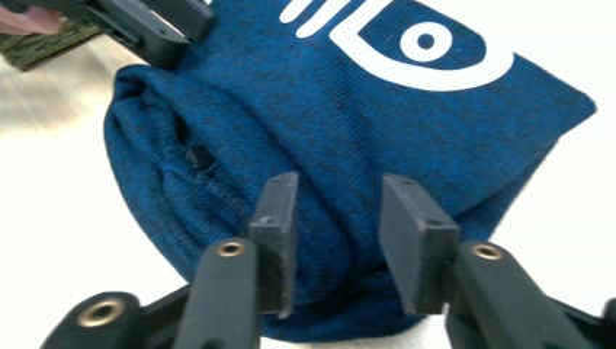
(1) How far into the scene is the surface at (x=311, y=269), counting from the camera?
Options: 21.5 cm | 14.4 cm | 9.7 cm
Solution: 9.7 cm
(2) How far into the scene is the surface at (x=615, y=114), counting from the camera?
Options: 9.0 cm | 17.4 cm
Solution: 17.4 cm
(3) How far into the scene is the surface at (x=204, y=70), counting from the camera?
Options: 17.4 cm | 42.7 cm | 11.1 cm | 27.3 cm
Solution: 17.4 cm
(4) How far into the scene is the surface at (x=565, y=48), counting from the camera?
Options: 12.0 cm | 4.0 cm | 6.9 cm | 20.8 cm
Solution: 20.8 cm
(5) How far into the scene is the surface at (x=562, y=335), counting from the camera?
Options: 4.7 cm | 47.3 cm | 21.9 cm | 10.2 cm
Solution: 4.7 cm
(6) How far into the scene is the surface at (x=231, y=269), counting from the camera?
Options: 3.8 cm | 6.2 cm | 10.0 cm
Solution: 6.2 cm
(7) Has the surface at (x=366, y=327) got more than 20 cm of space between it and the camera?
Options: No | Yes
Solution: No
